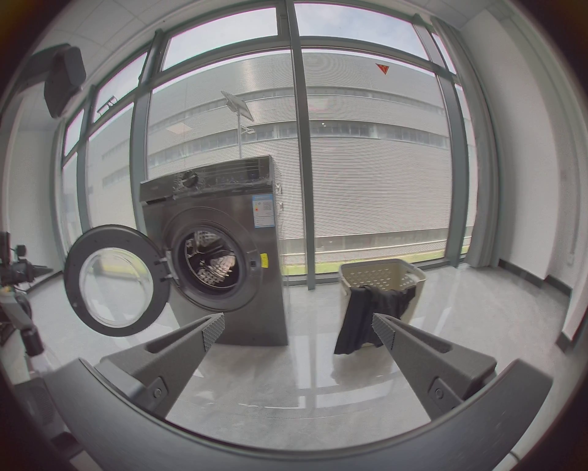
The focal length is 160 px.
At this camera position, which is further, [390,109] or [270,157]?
[390,109]

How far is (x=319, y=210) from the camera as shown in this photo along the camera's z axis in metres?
1.15

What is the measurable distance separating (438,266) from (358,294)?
140.0 centimetres

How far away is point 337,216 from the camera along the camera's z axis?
45.96 inches

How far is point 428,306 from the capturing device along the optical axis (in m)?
0.79

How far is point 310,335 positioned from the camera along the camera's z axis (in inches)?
29.66

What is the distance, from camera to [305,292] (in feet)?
3.78

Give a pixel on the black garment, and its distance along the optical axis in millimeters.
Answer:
(367, 319), 512 millimeters

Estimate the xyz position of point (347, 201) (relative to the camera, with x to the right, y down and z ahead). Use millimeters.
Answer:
(400, -257, 1132)

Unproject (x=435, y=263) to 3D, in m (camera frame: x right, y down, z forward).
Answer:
(1.398, 0.278, 1.227)

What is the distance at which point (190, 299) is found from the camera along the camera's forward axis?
618 mm

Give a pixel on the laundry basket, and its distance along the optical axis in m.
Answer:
[382,273], 0.781 m

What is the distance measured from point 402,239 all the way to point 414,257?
0.863 ft

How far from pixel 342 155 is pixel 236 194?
2.893 ft

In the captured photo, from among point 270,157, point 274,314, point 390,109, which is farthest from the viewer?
point 390,109

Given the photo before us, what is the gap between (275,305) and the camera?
609mm

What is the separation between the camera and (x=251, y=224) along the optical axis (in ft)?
1.73

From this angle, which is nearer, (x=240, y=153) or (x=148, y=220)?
(x=148, y=220)

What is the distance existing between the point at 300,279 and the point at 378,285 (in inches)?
24.77
